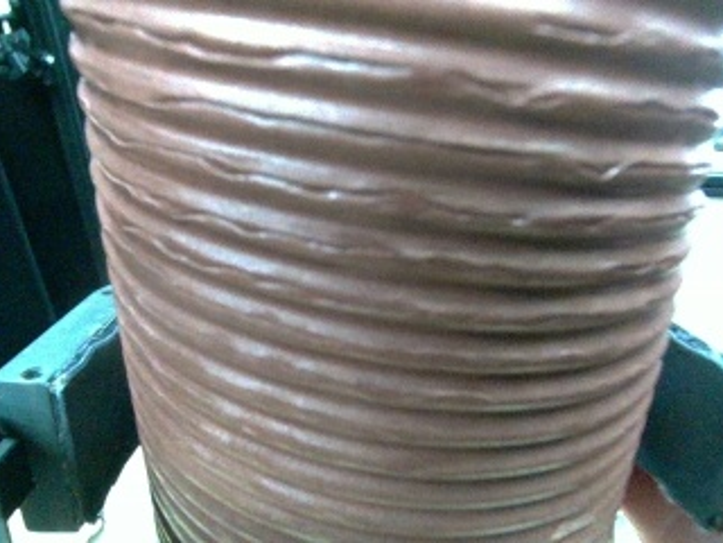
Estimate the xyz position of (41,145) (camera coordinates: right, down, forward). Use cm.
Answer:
(-71.9, -28.2, 105.6)

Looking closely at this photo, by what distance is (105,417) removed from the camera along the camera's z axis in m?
0.070

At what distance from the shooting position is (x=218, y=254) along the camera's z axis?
0.151ft

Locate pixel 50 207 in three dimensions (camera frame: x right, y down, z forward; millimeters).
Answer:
(-726, -150, 1099)

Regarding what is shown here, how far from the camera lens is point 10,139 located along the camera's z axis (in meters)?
0.992

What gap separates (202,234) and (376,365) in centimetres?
2.1

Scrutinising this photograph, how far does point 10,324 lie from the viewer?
104.1 cm

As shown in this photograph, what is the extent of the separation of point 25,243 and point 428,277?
1.265 meters

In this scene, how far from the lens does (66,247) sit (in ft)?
3.774

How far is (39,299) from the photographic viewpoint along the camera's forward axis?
1.102 metres

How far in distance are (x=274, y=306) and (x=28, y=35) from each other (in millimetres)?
1237

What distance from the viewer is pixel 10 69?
0.958 meters

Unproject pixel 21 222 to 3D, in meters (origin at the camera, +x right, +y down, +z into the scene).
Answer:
(-0.752, -0.107, 1.036)

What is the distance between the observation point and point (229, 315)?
48 mm

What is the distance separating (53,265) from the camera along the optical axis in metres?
1.124

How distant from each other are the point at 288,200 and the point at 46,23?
1203 mm
